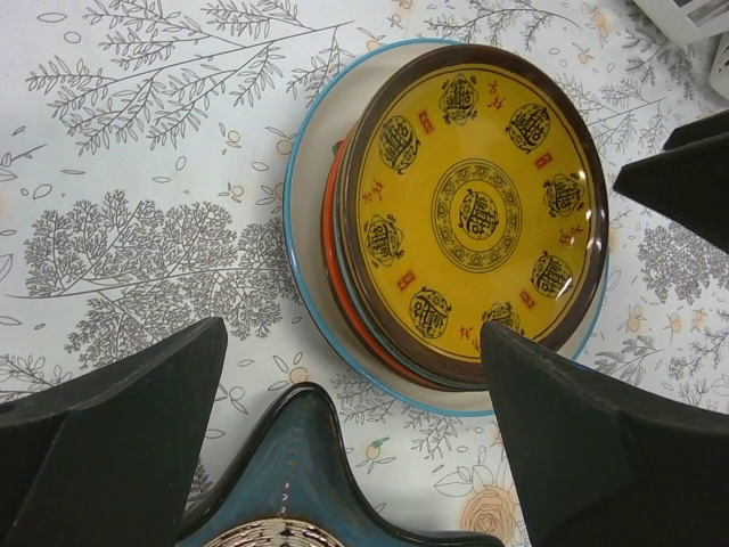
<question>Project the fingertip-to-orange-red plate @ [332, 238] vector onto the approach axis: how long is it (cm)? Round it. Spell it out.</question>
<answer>five centimetres</answer>
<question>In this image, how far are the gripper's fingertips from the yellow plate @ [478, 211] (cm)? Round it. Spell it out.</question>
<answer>ten centimetres</answer>
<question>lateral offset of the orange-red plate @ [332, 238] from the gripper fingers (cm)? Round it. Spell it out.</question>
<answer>left by one centimetre</answer>
